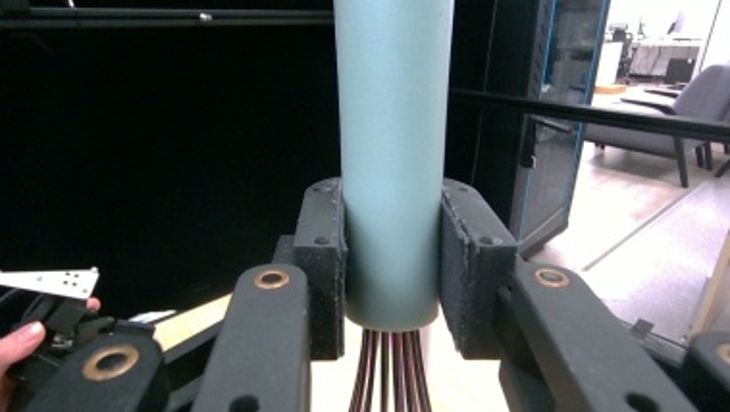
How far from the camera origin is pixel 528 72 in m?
1.340

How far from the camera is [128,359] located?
5.7 cm

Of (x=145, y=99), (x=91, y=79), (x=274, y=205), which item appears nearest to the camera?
(x=91, y=79)

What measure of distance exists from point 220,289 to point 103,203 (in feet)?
1.464

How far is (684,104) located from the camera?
2.615 meters

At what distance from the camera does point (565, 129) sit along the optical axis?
5.330 ft

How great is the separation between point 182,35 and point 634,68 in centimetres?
446.9

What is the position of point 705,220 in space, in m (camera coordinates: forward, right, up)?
(2.224, 1.818, -0.077)

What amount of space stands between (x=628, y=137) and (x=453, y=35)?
2030 millimetres

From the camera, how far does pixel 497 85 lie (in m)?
1.405

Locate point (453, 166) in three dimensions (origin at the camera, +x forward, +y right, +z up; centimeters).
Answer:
(147.6, 31.2, 13.9)

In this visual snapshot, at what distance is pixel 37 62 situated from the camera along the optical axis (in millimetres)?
888

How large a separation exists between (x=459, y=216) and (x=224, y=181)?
4.018 ft

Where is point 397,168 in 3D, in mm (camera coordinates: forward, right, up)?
(87, 7, 8)

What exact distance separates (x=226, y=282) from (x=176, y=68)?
662mm

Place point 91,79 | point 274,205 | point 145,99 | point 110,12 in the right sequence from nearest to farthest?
point 110,12
point 91,79
point 145,99
point 274,205

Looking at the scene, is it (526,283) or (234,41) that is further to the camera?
(234,41)

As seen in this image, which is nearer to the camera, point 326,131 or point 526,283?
point 526,283

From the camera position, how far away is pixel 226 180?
123.1 centimetres

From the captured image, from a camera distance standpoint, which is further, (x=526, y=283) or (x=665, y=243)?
(x=665, y=243)

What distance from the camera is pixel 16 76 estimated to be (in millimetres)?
873

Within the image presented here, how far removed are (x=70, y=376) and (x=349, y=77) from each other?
6.7cm

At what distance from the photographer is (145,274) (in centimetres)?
117.8
